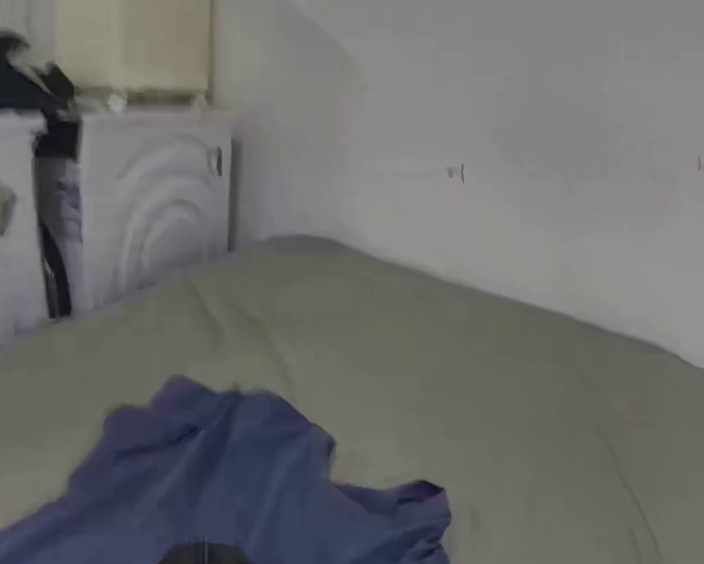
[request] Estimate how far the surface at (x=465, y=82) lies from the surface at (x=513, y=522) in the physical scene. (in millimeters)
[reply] I'd say 1023 millimeters.
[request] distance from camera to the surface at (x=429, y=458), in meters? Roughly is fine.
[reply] Maybe 0.49 meters.
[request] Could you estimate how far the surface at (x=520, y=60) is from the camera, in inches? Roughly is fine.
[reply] Close to 42 inches.
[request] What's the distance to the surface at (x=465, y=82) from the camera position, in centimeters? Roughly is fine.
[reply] Depth: 112 centimeters.
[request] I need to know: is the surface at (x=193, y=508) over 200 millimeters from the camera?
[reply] yes
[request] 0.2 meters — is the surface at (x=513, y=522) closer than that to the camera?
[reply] no
